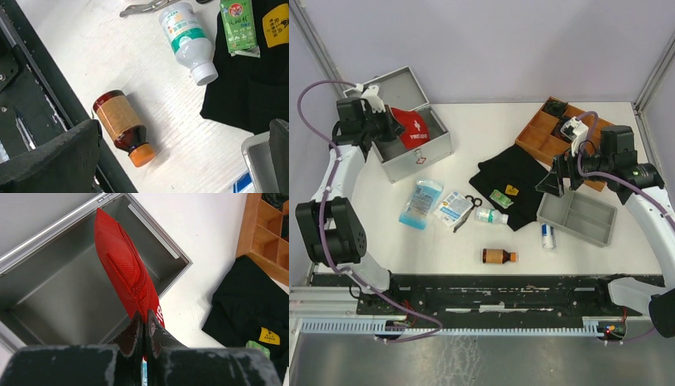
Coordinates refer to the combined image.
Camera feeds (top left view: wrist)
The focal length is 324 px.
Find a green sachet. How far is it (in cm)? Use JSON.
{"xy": [238, 22], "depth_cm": 35.8}
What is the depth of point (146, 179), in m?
0.419
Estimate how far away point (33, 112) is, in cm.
50.4
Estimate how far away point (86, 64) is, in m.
0.482
